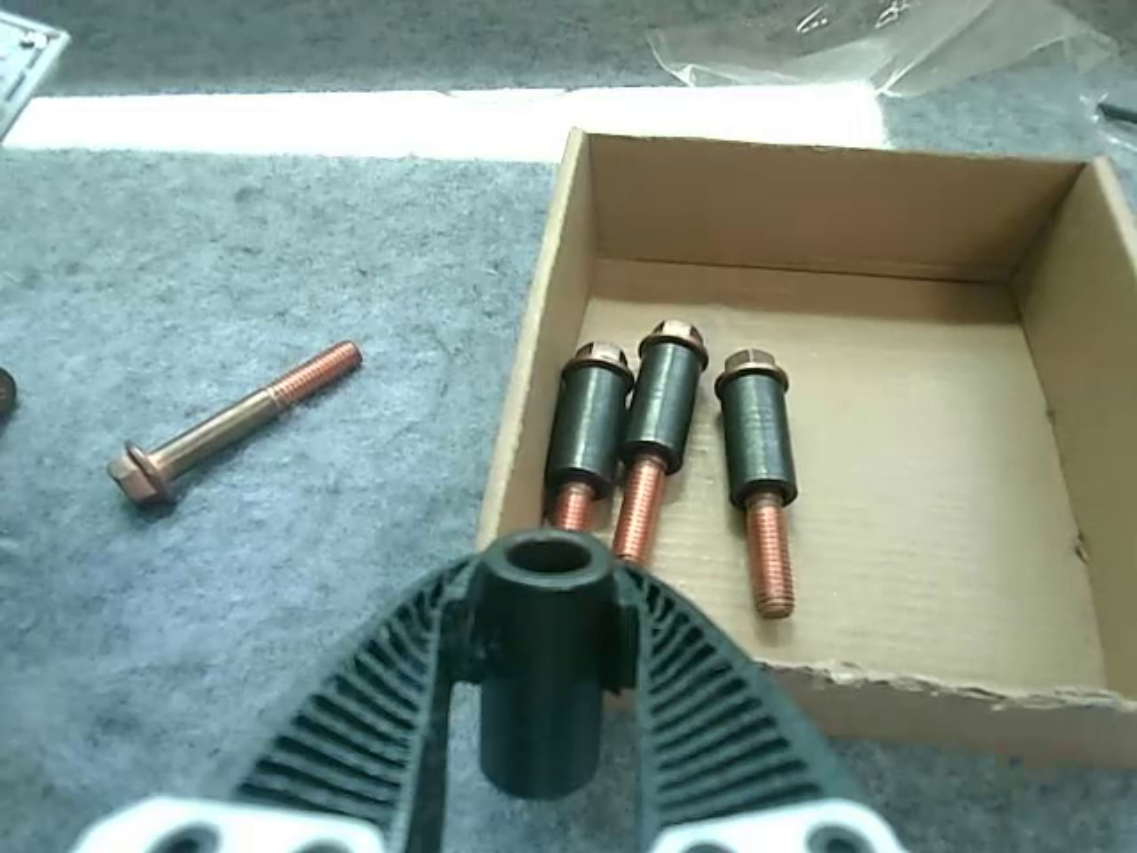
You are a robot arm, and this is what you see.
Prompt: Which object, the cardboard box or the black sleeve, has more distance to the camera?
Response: The cardboard box, I'd say.

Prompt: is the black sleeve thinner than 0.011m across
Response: No

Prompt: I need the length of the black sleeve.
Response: Around 0.040m long.

